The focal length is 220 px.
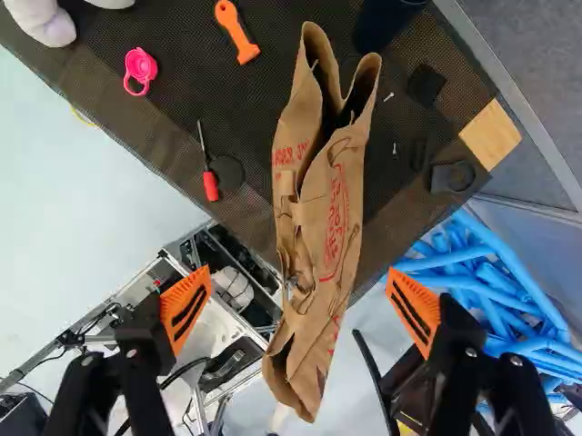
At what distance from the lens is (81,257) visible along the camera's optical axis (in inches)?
47.59

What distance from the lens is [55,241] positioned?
1178mm

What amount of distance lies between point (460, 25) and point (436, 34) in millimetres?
43

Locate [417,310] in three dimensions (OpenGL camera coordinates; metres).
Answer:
(0.072, -0.051, -0.133)

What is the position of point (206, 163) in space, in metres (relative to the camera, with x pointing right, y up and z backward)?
(-0.201, 0.140, -0.469)

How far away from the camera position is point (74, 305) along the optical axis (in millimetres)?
1301

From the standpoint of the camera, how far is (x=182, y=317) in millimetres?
133

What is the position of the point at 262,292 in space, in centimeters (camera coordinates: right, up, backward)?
(-16.0, -27.4, -92.7)

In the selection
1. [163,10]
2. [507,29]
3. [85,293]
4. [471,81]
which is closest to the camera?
[507,29]

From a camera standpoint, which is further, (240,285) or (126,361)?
(240,285)

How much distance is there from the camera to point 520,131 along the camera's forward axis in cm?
49.3

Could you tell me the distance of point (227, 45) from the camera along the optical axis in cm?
41.4

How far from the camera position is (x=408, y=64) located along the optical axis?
43.0 centimetres

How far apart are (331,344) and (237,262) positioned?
0.623 meters

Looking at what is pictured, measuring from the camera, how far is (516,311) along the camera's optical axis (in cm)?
124.7

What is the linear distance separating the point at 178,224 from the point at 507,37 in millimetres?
1337

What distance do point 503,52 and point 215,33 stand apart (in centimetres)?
54.1

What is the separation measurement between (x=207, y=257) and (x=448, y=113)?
0.848m

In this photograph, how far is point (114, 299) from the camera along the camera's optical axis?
674 millimetres

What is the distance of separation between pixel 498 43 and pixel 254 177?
529 mm

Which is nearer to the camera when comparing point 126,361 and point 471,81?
point 126,361

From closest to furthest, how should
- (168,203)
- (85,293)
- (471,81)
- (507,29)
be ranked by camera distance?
1. (507,29)
2. (471,81)
3. (168,203)
4. (85,293)

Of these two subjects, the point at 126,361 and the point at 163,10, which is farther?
the point at 163,10
